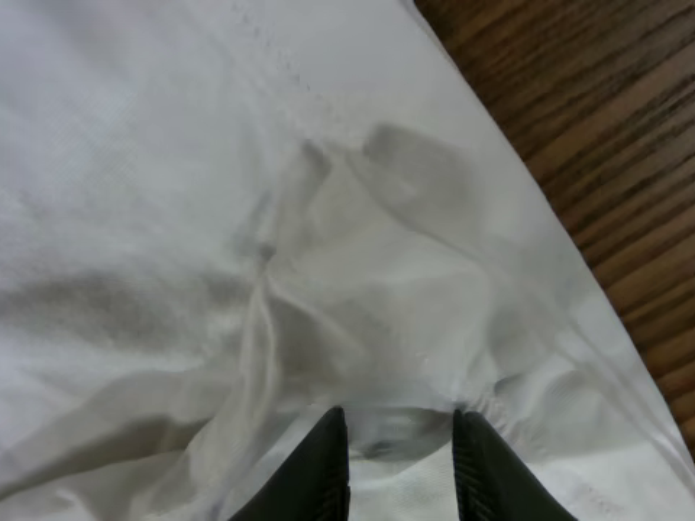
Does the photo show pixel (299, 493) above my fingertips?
no
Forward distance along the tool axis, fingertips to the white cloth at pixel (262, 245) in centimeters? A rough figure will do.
about 1 cm
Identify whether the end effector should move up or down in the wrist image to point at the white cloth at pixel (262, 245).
up
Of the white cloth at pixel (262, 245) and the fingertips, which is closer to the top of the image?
the white cloth at pixel (262, 245)
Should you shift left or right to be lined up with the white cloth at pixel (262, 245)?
left
